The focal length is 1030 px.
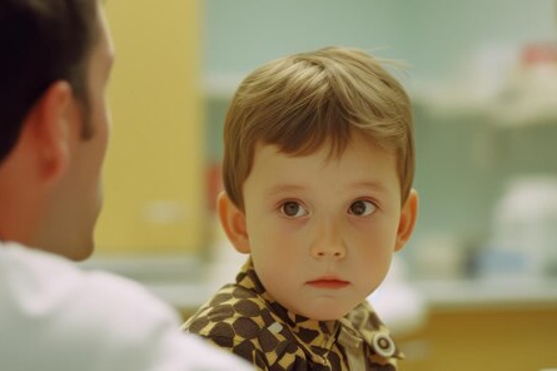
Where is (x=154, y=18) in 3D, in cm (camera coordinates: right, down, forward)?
(-25, -34, 209)

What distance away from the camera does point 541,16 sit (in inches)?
100

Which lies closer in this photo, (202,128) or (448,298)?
(448,298)

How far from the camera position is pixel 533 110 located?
2371mm

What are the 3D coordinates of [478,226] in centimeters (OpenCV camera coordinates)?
(52, 11, 269)

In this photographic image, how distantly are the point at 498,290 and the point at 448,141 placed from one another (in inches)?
30.6

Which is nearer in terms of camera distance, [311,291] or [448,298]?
[311,291]

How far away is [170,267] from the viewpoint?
84.0 inches

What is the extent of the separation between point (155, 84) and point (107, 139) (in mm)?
1590

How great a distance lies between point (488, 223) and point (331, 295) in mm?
2060

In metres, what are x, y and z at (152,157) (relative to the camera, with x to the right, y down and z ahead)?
(-0.26, -0.06, 2.09)

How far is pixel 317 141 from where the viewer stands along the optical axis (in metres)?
0.66

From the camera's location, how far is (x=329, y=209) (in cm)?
66

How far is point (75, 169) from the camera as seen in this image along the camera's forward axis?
1.65 ft

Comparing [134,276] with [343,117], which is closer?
[343,117]

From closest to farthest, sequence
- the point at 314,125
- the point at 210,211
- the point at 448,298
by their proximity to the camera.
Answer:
the point at 314,125 < the point at 448,298 < the point at 210,211

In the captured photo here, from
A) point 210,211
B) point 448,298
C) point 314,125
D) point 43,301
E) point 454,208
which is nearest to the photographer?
point 43,301

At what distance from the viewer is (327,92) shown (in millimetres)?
660

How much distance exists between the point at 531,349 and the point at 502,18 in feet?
5.51

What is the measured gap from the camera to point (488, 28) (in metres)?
2.70

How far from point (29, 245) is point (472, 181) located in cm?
230

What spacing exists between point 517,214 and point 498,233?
112mm

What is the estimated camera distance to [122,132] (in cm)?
205
